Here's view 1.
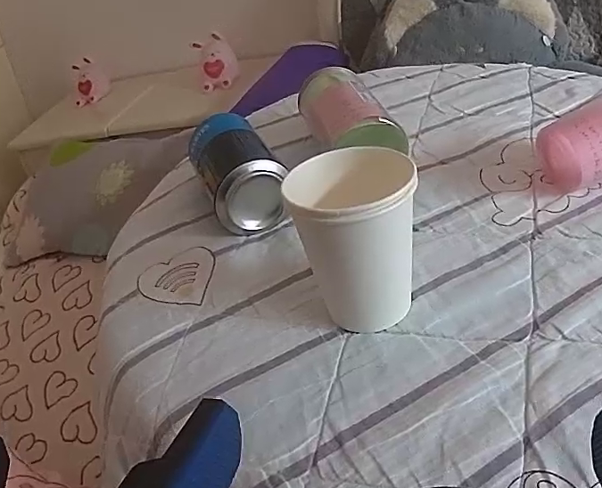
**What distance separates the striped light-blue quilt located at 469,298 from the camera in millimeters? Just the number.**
329

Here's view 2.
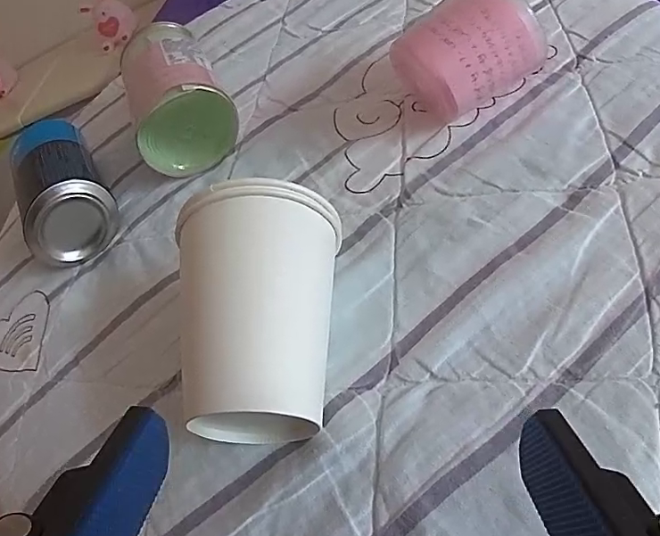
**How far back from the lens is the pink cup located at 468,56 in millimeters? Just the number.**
263

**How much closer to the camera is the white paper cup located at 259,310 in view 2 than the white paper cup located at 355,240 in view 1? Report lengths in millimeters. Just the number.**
81

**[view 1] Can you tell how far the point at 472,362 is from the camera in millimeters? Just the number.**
288

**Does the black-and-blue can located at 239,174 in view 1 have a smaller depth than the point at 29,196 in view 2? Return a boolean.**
false

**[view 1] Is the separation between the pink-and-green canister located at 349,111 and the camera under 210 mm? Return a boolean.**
false

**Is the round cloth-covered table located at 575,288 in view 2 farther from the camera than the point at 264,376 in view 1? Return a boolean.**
false

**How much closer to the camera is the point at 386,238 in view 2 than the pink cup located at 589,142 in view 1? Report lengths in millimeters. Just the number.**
92

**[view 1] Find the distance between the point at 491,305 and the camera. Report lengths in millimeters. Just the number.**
319

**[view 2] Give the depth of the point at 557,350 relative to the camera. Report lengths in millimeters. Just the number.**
200

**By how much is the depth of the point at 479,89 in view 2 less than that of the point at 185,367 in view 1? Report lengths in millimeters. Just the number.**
66

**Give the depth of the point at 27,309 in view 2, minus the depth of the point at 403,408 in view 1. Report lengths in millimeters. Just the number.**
63

